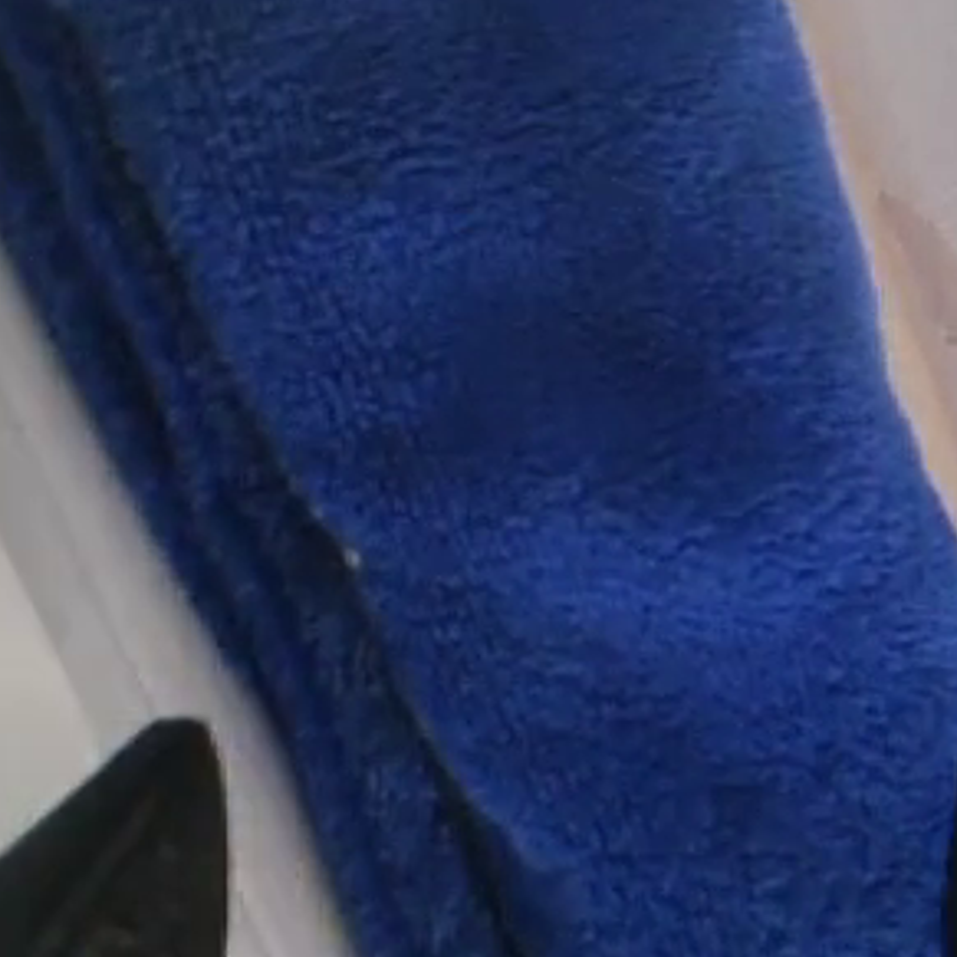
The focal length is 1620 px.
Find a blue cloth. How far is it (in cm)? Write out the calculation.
Pixel: (550, 508)
Opposite edges: (206, 627), (894, 393)
Apparent size = sqrt((894 - 206)^2 + (627 - 393)^2) = 727 px
Physical size ≈ 6.4 cm
Distance = focal length * physical size / apparent size = 1620 * 6.4 / 727 = 14.3 cm
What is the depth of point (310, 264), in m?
0.125
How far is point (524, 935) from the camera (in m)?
0.139
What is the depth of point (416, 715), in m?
0.135
